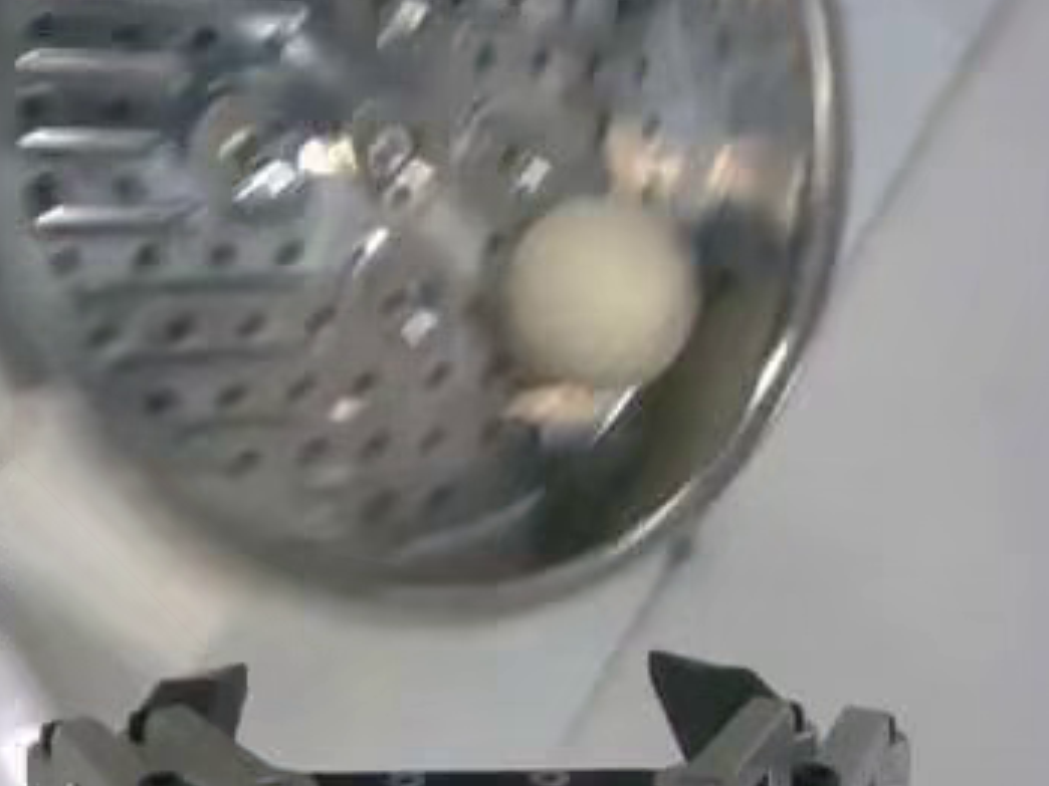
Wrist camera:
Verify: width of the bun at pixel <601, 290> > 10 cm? no
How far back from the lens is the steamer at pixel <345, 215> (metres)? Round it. 0.34 m
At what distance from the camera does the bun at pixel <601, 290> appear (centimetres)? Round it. 36 cm
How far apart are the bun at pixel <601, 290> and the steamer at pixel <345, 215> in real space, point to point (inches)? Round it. 4 in
